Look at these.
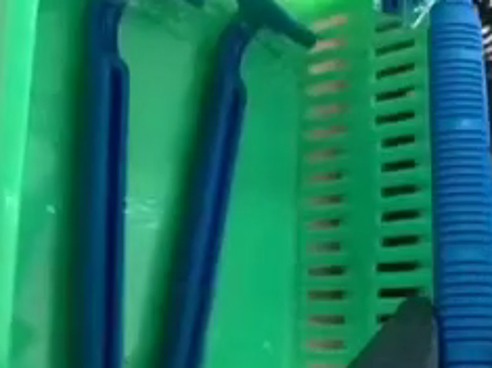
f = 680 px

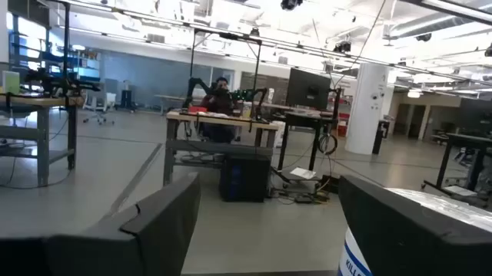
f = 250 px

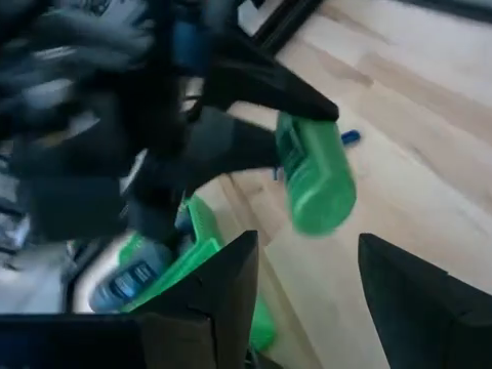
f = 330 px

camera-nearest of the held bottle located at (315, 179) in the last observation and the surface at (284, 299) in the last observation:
The held bottle located at (315, 179) in the last observation
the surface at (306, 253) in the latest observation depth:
329 mm
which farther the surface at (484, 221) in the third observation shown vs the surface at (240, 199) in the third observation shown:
The surface at (240, 199) in the third observation shown
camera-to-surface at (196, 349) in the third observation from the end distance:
174 mm
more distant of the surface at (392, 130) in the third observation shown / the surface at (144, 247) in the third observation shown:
The surface at (144, 247) in the third observation shown
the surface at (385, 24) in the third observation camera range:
397 mm
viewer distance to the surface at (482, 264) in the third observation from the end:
94 mm
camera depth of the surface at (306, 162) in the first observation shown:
210 mm
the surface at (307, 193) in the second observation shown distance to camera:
2467 mm
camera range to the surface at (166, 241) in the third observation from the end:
183 mm
